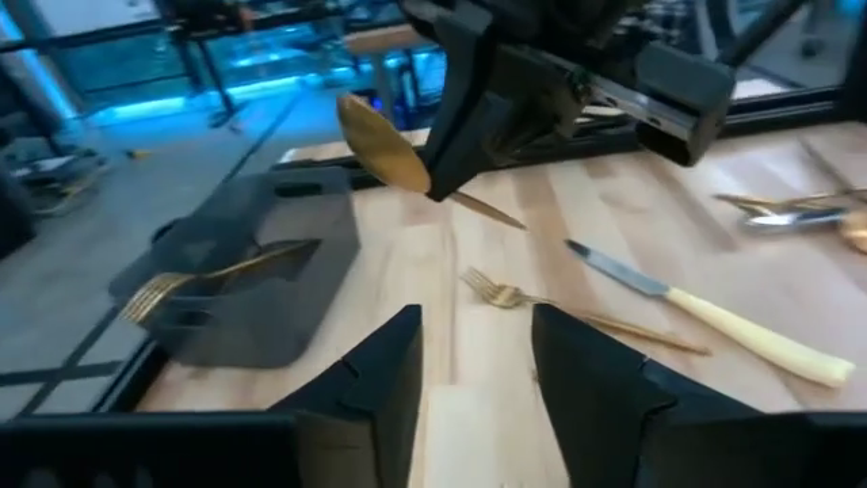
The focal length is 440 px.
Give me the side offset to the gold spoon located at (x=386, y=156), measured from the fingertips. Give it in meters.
left 0.03
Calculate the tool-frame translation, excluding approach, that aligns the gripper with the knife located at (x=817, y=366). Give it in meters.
right 0.22, then down 0.10
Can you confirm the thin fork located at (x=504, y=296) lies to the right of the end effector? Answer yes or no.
yes
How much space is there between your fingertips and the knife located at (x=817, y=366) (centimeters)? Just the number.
28
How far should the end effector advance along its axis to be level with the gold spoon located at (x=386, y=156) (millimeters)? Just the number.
87
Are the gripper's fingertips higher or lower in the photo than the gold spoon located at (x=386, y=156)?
lower
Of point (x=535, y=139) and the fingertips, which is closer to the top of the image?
point (x=535, y=139)
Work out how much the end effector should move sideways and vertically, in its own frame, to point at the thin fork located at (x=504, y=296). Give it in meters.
right 0.04, then down 0.11
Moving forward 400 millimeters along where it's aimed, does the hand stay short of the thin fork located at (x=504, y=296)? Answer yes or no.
no
